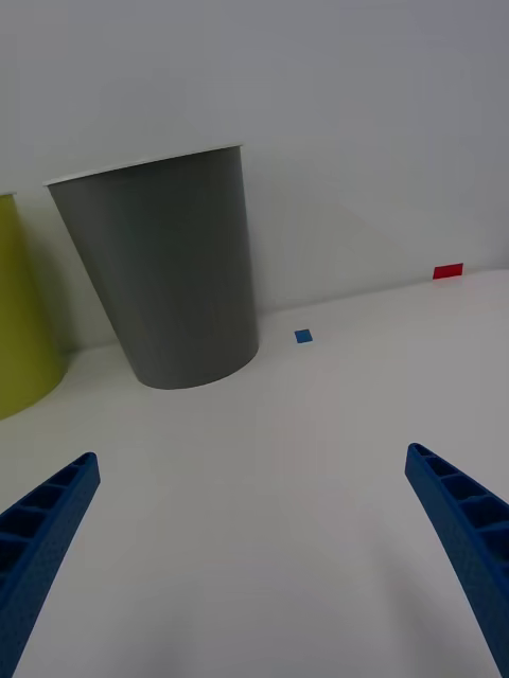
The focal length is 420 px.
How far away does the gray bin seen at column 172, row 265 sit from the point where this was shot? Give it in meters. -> 0.388 m.
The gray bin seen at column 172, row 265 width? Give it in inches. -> 6.5 in.
